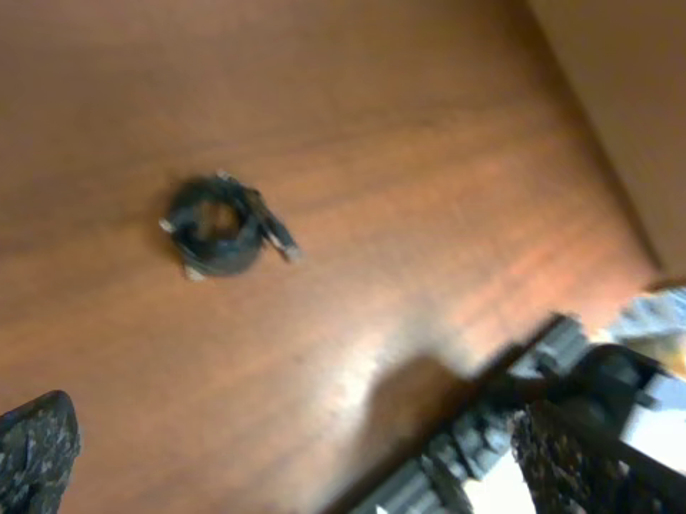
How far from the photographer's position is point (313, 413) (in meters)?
0.436

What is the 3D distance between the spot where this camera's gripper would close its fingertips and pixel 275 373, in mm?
343

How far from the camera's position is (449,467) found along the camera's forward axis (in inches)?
18.54

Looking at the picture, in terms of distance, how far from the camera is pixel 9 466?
0.069 m

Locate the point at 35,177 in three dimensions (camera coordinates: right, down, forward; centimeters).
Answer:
(-24.9, -6.4, 35.6)

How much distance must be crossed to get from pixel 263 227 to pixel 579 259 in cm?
54.9

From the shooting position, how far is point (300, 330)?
17.81 inches

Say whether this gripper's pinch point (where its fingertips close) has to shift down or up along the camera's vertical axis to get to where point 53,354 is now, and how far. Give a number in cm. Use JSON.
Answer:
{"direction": "down", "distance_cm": 4.0}

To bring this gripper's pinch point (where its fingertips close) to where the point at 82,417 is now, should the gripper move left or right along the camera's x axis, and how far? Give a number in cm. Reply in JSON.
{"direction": "left", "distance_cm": 18.7}

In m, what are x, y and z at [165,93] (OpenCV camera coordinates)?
(-0.174, -0.159, 0.439)

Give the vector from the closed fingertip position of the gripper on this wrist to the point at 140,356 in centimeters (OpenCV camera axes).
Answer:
(-15.6, 4.7, 27.0)

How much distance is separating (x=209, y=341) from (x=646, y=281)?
2.619ft

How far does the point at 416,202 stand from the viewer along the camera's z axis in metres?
0.590

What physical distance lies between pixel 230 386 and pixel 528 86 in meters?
0.717

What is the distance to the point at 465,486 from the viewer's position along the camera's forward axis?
0.482 metres

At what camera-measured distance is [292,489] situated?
0.406 m

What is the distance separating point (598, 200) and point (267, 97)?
628 mm

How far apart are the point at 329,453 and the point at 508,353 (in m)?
0.287

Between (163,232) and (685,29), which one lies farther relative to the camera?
(685,29)

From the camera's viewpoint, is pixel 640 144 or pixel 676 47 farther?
pixel 640 144

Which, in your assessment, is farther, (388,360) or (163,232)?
(388,360)

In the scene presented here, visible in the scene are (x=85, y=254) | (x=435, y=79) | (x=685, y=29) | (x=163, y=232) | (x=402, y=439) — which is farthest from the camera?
(x=685, y=29)

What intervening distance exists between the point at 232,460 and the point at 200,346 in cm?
9.9

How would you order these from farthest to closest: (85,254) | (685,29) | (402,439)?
(685,29) > (402,439) > (85,254)

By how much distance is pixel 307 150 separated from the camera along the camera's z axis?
517 mm

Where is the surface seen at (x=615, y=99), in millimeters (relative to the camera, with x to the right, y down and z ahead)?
(485, -282, 861)

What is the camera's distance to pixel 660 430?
401mm
